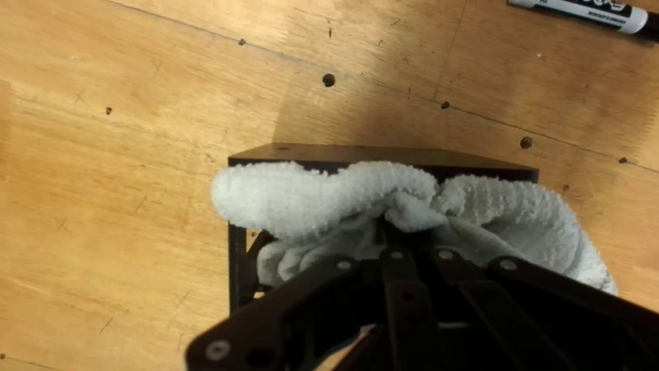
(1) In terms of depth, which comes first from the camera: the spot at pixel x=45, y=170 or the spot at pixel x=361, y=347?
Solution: The spot at pixel x=361, y=347.
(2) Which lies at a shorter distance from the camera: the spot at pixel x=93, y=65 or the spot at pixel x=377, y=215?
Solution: The spot at pixel x=377, y=215.
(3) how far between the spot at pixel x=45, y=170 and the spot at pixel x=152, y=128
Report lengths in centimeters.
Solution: Approximately 9.2 cm.
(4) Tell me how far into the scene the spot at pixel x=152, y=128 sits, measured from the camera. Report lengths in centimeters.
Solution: Approximately 28.9 cm.
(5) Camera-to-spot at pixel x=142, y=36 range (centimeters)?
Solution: Approximately 27.8 cm.
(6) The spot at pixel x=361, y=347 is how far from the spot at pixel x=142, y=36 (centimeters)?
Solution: Approximately 28.1 cm.
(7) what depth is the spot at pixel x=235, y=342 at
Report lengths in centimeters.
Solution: Approximately 8.7 cm.
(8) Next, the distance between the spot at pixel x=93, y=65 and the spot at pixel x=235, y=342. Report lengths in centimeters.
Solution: Approximately 27.9 cm.
